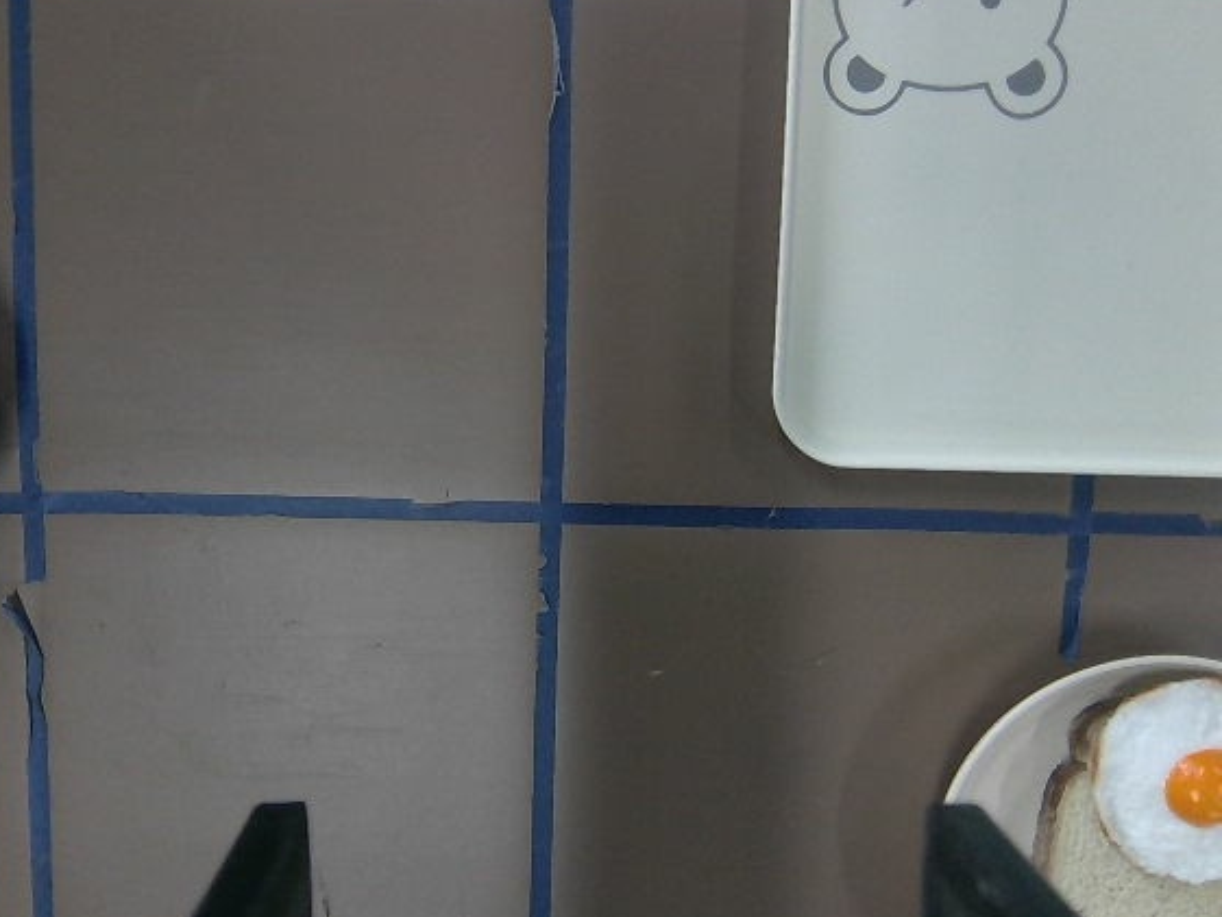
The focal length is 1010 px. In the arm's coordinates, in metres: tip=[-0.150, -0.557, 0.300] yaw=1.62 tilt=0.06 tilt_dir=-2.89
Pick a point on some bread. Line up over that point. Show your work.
Bread: pixel (1098, 881)
Spot straight below the gripper: (572, 554)
Offset right in the image ≈ 0.239 m
Offset up in the image ≈ -0.156 m
Image right, in the arm's axes = (cos(yaw), sin(yaw)) = (cos(1.62), sin(1.62)) = (-0.049, 0.999)
Image up, in the arm's axes = (-sin(yaw), cos(yaw)) = (-0.999, -0.049)
Move = offset right × image right + offset up × image up = 0.239 × (-0.049, 0.999) + (-0.156) × (-0.999, -0.049) = (0.144, 0.246) m
Goal = tip + move = (-0.150, -0.557) + (0.144, 0.246) = (-0.006, -0.311) m
Distance to move = √(0.144² + 0.246²) = 0.285 m
Lined up before moving (within 0.02 m)? 0.285 ≥ 0.02, so no
